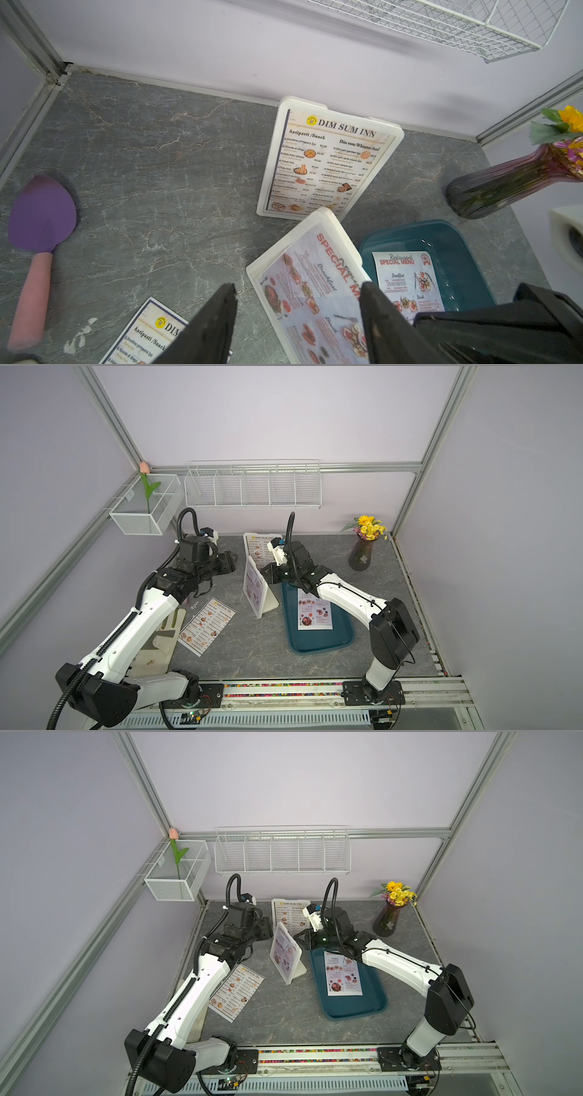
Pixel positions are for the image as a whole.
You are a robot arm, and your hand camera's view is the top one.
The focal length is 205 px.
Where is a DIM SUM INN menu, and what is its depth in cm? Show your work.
Location: (328, 161)
Edge pixels: (268, 154), (374, 176)
Apparent size = √((374 - 268)² + (176 - 154)²) = 108 px
Real size ≈ 16.9 cm
Depth = focal length × real size / apparent size = 205 × 16.9 / 108 = 32.1 cm
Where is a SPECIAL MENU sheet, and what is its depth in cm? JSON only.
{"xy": [303, 284], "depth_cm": 24.2}
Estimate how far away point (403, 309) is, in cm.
37.9
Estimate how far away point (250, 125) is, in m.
0.47
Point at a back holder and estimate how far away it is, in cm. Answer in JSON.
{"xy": [303, 102], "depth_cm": 23.3}
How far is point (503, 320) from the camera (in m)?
0.11
